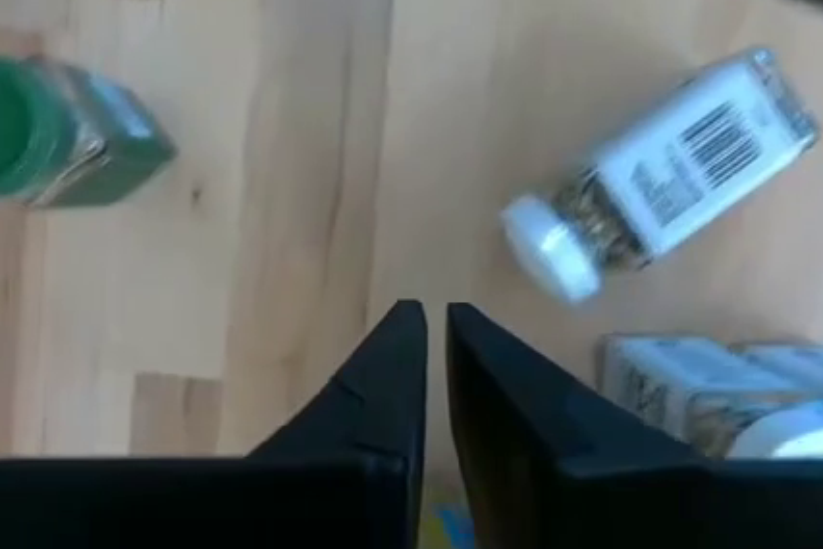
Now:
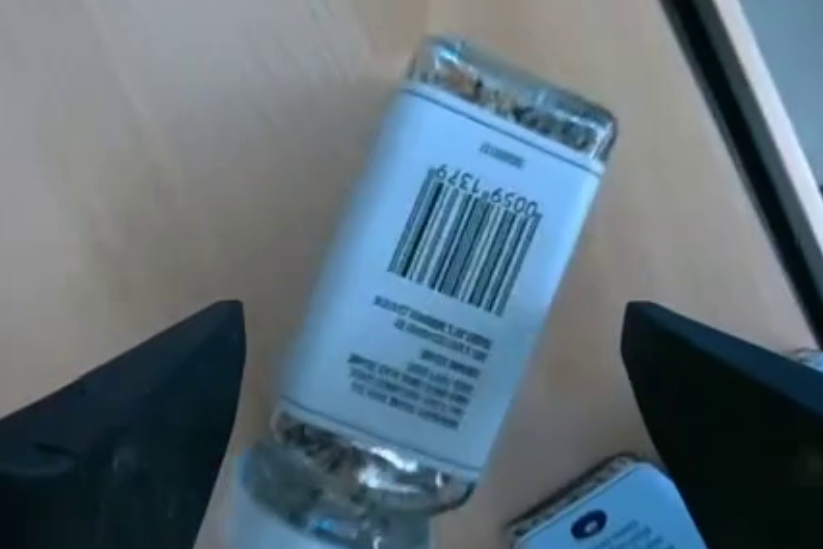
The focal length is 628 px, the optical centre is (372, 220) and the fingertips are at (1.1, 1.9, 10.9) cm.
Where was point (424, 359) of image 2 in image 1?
[670, 185]
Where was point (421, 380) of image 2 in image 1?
[662, 193]
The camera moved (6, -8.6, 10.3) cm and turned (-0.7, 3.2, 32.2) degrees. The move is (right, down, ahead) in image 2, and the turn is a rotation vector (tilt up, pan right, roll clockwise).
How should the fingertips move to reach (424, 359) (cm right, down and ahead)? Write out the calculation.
Same point in image 1: (670, 185)
Lens distortion: small
Corrected for the turn = (670, 185) rotated by (0.7, -3.2, -32.2) degrees = (566, 38)
Shift in y = 38 - 359 = -321 px
Pixels from centre = 38 - 220 = -182 px
Depth = (focal length * move down - pixels from centre * move ahead) / shift = (628 * (-8.6) - (-182) * 10.3) / (-321) = (-5400.8 - (-1874.6)) / (-321) = -3526.2 / (-321) = 11.0 cm
Right of the camera = (x - centre x) * depth / focal length = (424 - 372) * 11.0 / 628 = 0.9 cm
Down from the camera = (y - centre y) * depth / focal length = (359 - 220) * 11.0 / 628 = 2.4 cm
From the fingertips = (right, down, depth) - fingertips = (0.9, 2.4, 11.0) - (1.1, 1.9, 10.9) = (-0.2, 0.5, 0.1) cm
Would closing now pinch that exact spot? yes
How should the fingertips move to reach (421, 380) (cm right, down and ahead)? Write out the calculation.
Same point in image 1: (662, 193)
Lens distortion: small
Corrected for the turn = (662, 193) rotated by (0.7, -3.2, -32.2) degrees = (563, 48)
Shift in y = 48 - 380 = -332 px
Pixels from centre = 48 - 220 = -172 px
Depth = (focal length * move down - pixels from centre * move ahead) / shift = (628 * (-8.6) - (-172) * 10.3) / (-332) = (-5400.8 - (-1771.6)) / (-332) = -3629.2 / (-332) = 10.9 cm
Right of the camera = (x - centre x) * depth / focal length = (421 - 372) * 10.9 / 628 = 0.9 cm
Down from the camera = (y - centre y) * depth / focal length = (380 - 220) * 10.9 / 628 = 2.8 cm
From the fingertips = (right, down, depth) - fingertips = (0.9, 2.8, 10.9) - (1.1, 1.9, 10.9) = (-0.2, 0.9, 0.0) cm
Would closing now pinch that exact spot? yes
